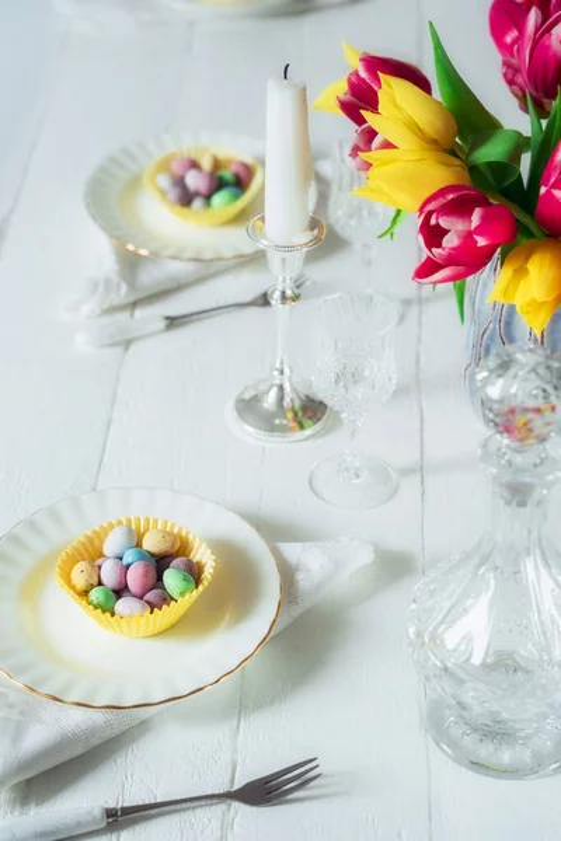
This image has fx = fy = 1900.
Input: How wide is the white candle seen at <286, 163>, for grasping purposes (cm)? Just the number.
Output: 3
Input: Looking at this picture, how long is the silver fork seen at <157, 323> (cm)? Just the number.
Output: 18
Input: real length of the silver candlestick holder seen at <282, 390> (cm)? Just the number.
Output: 16
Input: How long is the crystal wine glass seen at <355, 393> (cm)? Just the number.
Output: 15
